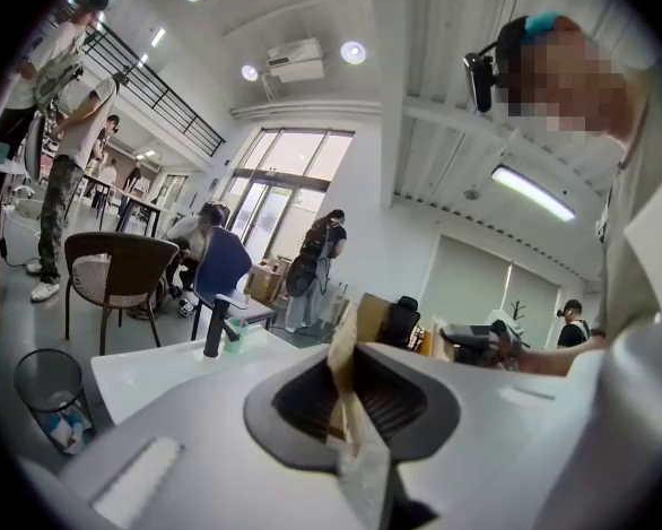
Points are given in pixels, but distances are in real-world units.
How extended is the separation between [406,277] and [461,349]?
286.8 cm

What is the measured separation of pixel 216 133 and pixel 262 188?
2857 millimetres

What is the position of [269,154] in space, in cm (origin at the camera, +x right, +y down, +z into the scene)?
(-183.3, -321.2, 433.2)

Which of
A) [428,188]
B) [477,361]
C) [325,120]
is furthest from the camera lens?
[325,120]

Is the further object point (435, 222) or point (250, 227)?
point (250, 227)

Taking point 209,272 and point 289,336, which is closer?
point 209,272

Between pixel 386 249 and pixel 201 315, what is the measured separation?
2.890m

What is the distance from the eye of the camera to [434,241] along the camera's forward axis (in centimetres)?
278.2

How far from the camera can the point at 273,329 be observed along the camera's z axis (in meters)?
1.831

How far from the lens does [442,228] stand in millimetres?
2773

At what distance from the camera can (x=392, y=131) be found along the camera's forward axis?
1382 mm

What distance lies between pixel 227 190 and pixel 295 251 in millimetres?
3214

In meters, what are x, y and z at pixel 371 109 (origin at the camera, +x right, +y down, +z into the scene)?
(0.891, -3.716, 3.116)

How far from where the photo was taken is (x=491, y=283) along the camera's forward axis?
2.473 meters

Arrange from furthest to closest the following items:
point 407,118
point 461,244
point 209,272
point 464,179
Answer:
point 461,244 > point 464,179 > point 407,118 > point 209,272

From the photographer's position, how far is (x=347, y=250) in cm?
314.8

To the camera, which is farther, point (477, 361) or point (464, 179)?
point (464, 179)

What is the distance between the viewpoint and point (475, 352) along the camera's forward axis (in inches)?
7.65

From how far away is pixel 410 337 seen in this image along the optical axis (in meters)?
2.516

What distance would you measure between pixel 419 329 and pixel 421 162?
2590mm

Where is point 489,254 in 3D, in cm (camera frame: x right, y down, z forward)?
(308.5, -19.2, 254.5)

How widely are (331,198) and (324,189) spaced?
41.5 cm

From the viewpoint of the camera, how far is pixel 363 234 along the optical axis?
10.239 ft
